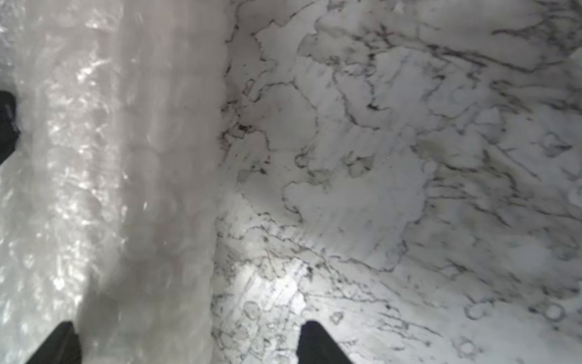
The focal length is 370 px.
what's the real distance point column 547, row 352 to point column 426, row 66 9.3 centimeters
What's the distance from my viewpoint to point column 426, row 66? 13.2 centimeters
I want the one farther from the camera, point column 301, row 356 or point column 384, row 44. point column 384, row 44
